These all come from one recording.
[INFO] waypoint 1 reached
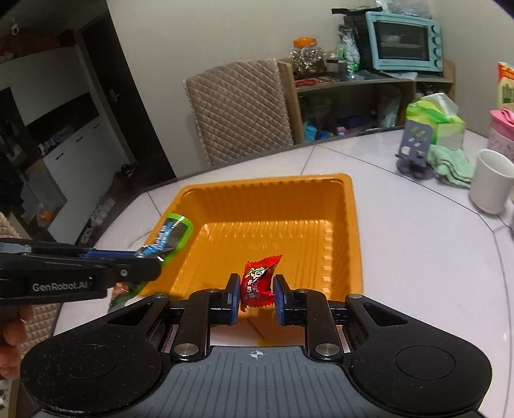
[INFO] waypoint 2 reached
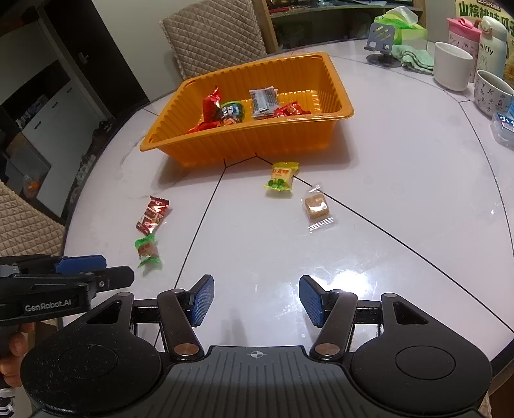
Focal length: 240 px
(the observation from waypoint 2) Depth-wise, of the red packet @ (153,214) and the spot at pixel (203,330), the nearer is the spot at pixel (203,330).
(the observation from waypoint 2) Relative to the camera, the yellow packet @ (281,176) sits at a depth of 0.271 m.
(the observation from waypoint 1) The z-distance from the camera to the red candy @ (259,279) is 0.143 m.
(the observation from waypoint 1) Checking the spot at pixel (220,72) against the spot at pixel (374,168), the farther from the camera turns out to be the spot at pixel (220,72).
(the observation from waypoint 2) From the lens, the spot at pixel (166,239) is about 0.287 m away.
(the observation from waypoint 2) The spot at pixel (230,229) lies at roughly 0.269 m from the camera.
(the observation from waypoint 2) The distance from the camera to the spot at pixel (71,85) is 1.878 m.
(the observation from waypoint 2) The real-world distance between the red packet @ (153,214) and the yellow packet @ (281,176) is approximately 0.171 m.
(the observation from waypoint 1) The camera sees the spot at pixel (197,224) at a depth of 0.407 m.
